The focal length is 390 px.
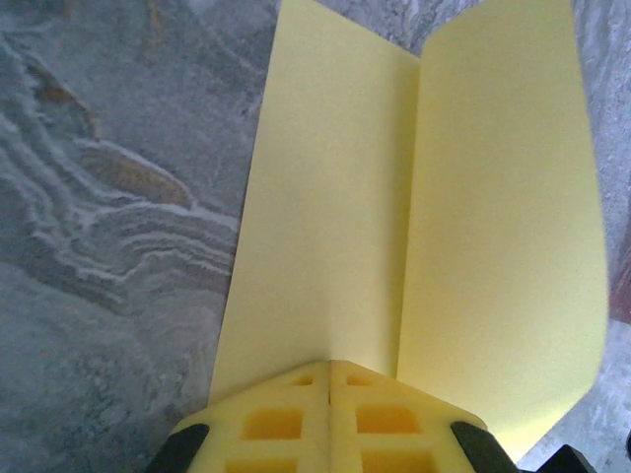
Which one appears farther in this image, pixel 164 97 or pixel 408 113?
pixel 408 113

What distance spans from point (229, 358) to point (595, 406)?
39.9 cm

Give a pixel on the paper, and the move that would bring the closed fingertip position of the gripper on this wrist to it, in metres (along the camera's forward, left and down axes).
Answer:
(325, 197), offset (-0.016, 0.000, -0.043)

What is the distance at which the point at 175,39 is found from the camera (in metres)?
0.05

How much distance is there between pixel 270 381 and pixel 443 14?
8.5 centimetres

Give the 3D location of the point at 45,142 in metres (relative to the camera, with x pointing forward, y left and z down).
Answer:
(0.047, 0.034, -0.012)

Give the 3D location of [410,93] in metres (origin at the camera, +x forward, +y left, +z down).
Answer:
(0.082, -0.019, -0.031)

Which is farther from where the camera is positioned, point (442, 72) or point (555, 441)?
point (555, 441)

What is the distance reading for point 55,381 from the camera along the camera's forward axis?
56 mm

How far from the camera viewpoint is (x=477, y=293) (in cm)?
8.0

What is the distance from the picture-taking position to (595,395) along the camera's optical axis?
1.059 feet

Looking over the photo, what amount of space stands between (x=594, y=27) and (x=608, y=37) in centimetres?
1.4

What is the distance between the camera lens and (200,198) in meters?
0.06

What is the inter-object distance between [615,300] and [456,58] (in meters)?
0.27

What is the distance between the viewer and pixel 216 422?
0.211 feet

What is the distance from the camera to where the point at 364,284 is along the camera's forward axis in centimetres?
9.1

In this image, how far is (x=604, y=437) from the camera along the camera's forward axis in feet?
1.43

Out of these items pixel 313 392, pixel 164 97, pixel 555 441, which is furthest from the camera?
pixel 555 441
